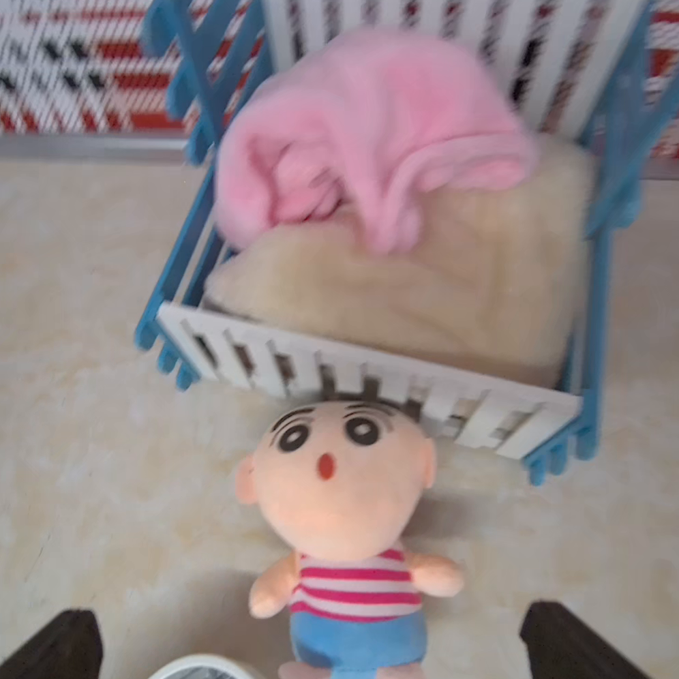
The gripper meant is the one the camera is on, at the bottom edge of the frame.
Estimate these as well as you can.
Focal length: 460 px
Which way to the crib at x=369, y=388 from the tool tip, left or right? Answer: Right.
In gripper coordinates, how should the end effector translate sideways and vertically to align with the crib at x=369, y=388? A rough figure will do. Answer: 5 cm to the right, 6 cm down.
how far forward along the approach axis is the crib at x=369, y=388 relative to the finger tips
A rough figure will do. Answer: 23 cm.
